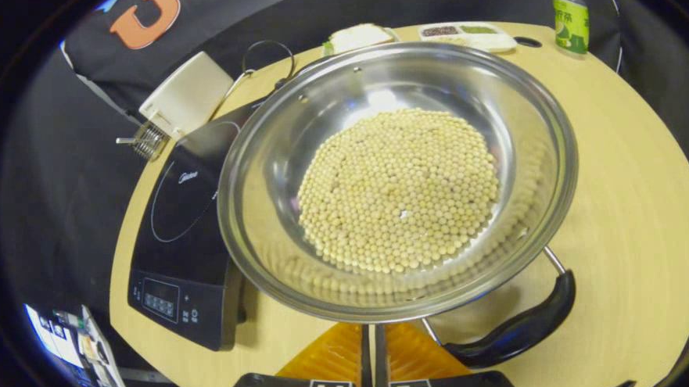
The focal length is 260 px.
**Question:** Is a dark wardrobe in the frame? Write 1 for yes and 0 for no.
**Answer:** 0

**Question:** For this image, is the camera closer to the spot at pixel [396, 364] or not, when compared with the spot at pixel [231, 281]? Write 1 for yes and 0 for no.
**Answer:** 1

